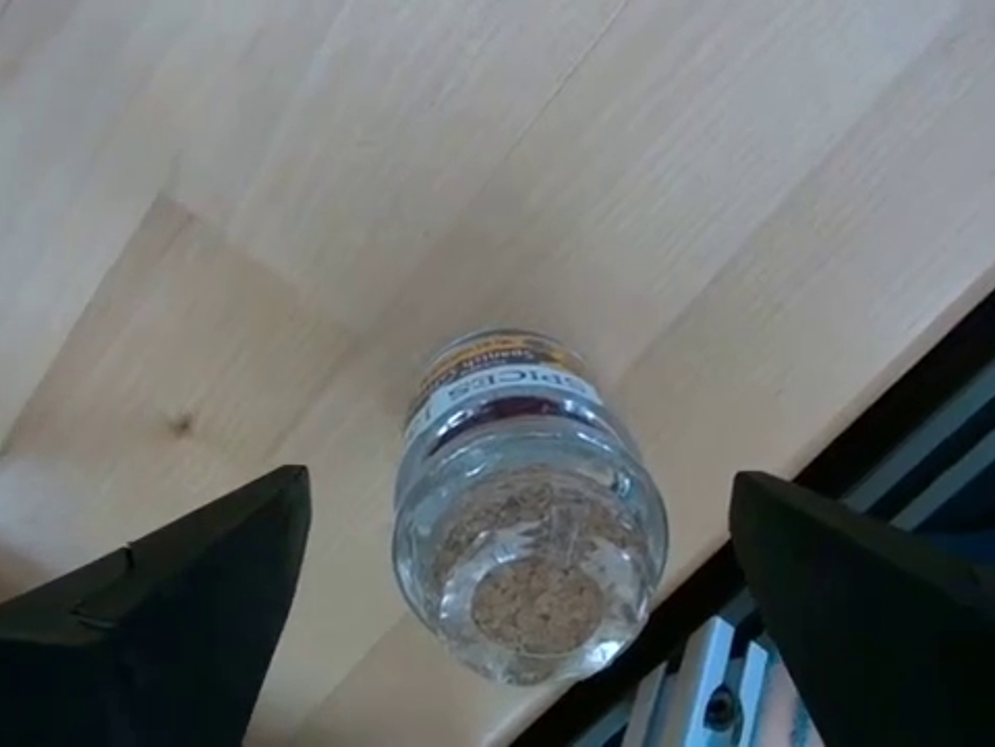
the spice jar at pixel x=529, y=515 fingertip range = 2.6 centimeters.
